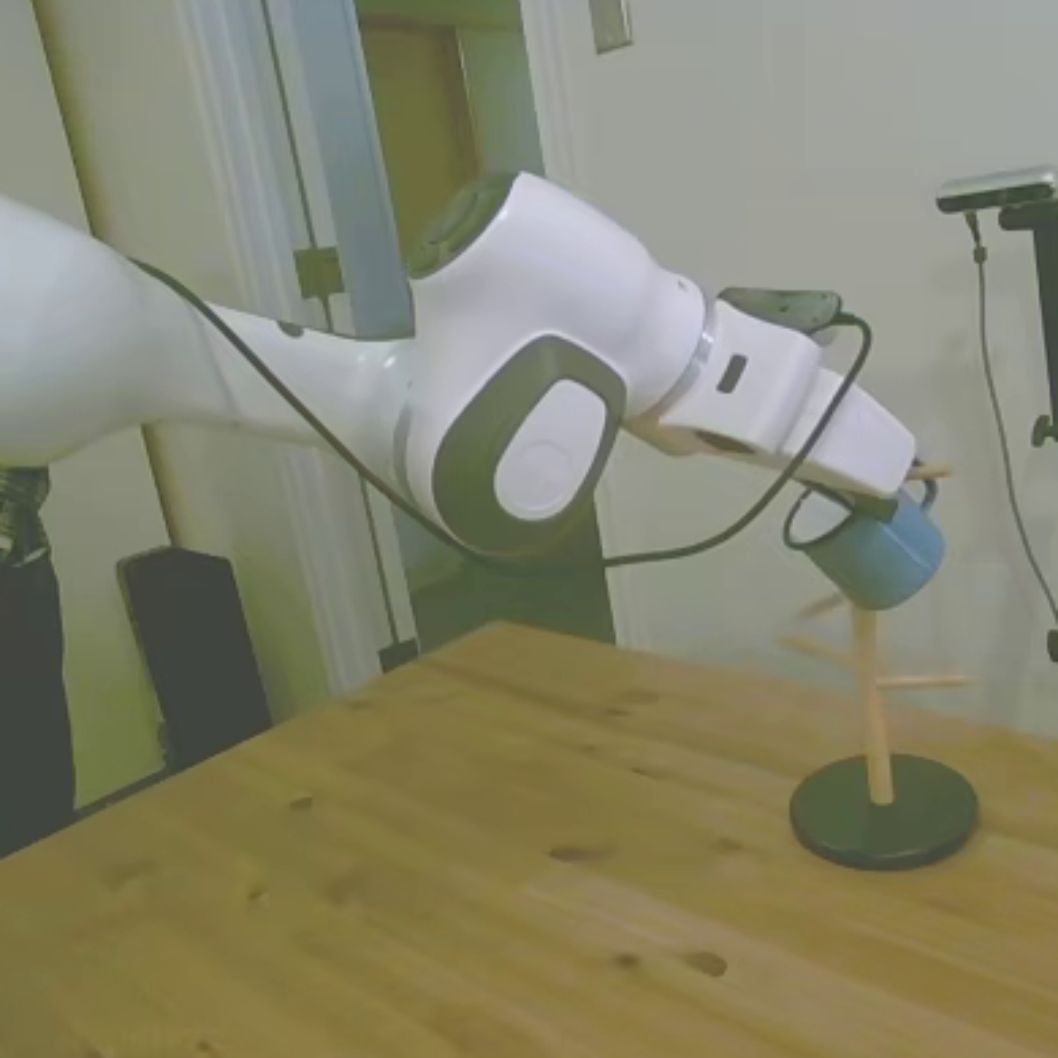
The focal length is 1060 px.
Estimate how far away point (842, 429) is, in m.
0.534
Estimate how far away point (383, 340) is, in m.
0.594
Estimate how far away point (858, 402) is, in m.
0.536
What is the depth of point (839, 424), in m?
0.533
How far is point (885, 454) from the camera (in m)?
0.547
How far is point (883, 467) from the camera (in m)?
0.548
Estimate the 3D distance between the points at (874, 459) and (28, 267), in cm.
38.0
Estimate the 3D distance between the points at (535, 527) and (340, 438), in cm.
14.1
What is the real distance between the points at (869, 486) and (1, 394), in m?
0.383
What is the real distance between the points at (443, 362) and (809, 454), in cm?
18.4
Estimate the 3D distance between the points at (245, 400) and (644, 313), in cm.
20.6
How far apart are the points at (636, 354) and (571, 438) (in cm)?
5.9
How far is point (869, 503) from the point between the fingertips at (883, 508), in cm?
3.0
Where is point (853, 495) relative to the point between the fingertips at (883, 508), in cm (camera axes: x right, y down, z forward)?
-2.7, -0.9, -4.1
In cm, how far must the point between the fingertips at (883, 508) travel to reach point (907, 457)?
14.6
